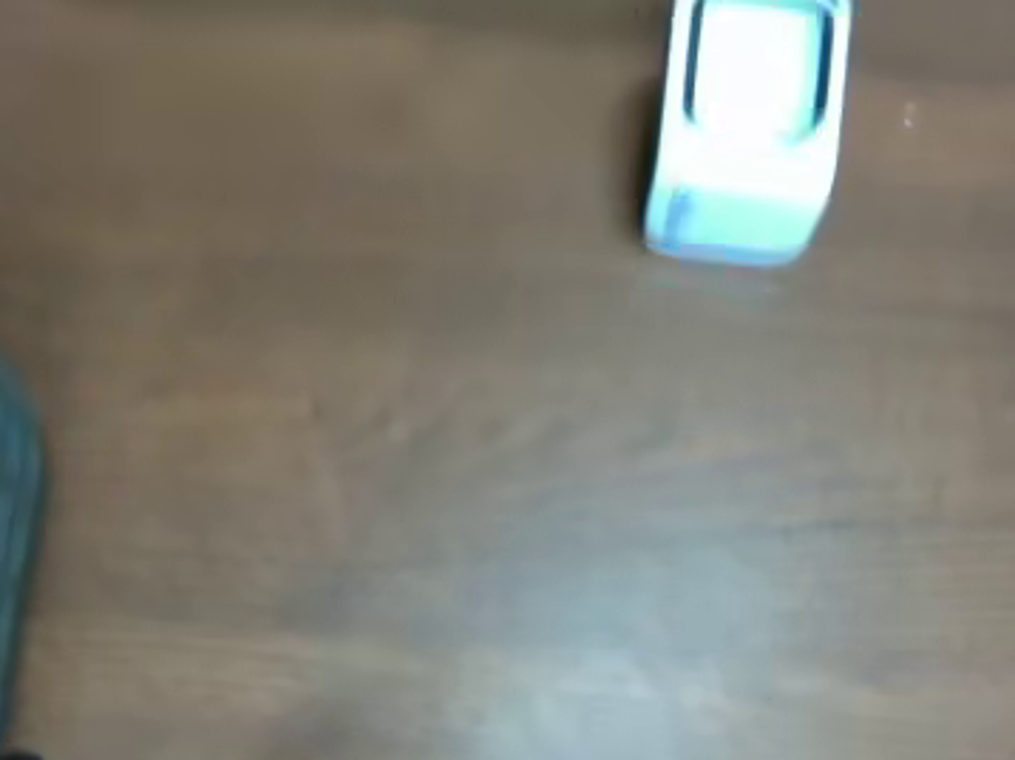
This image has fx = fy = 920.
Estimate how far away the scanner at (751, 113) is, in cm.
48.3
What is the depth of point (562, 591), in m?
0.457
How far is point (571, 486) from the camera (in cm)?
47.9
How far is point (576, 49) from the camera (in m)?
0.593
